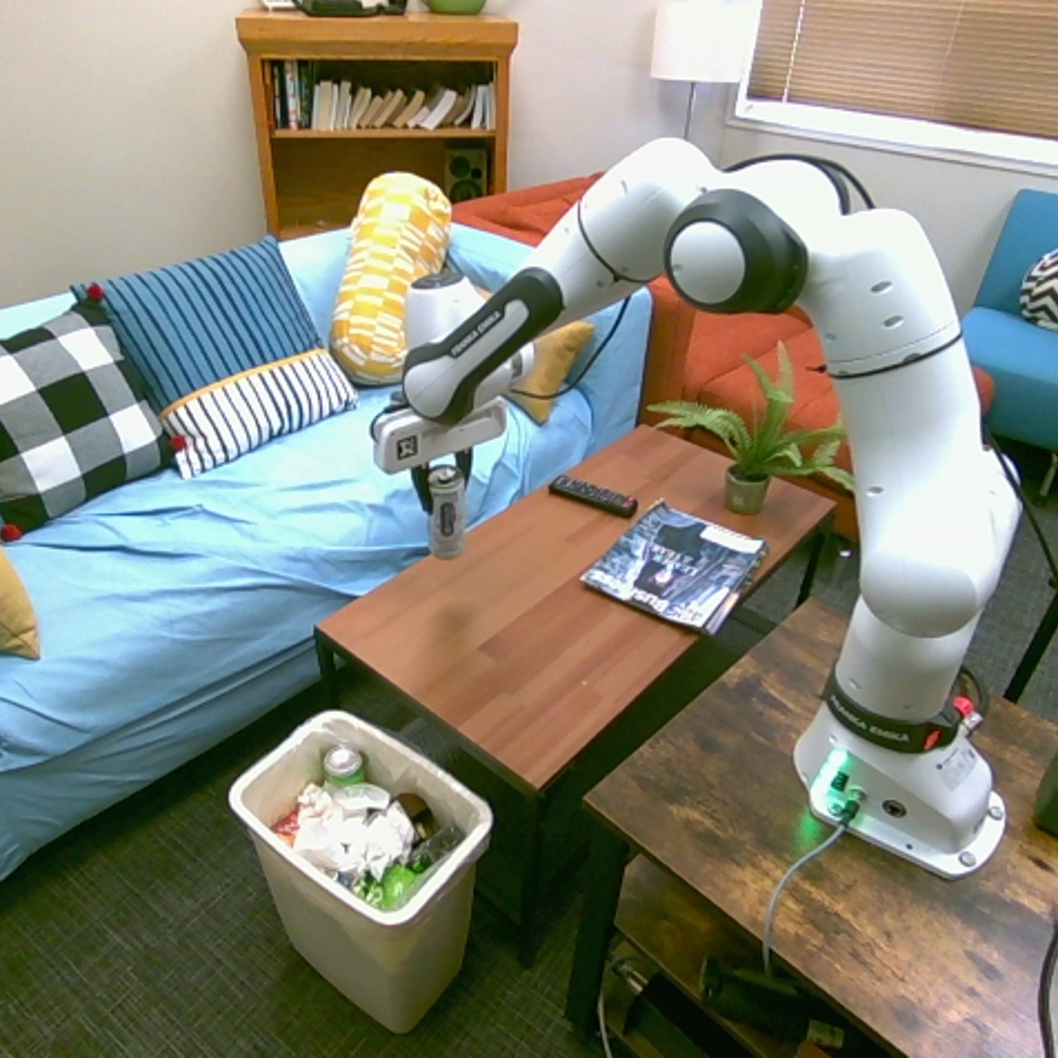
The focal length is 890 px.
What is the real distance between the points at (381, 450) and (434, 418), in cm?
16.6
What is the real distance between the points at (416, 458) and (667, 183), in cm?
53.3
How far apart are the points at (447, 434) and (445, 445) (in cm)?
1.7
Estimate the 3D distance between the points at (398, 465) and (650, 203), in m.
0.518
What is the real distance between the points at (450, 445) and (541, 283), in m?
0.380
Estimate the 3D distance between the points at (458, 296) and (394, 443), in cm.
21.6
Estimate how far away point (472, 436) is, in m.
1.246
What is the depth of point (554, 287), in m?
0.893
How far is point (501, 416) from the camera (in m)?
1.254
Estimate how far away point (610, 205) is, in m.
0.843
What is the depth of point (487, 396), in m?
1.048
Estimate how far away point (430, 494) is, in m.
1.270
